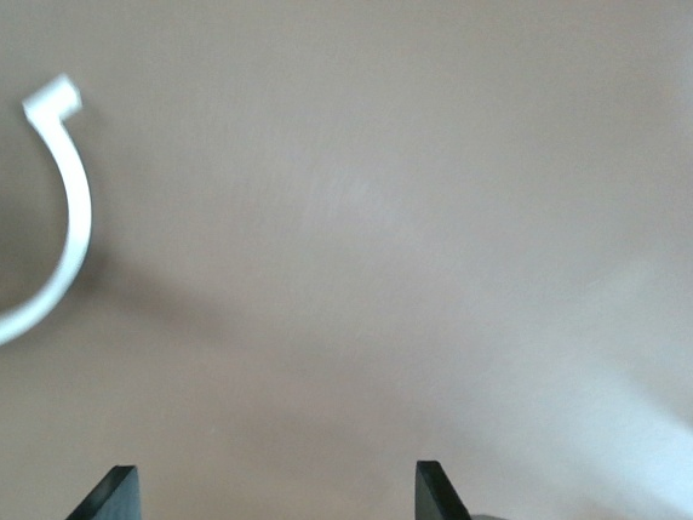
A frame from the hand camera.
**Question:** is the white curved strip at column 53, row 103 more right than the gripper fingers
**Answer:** no

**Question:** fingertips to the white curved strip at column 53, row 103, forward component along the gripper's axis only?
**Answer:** Approximately 8.4cm.

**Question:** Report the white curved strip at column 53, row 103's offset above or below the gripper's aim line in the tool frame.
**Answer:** Go 15.2cm up.

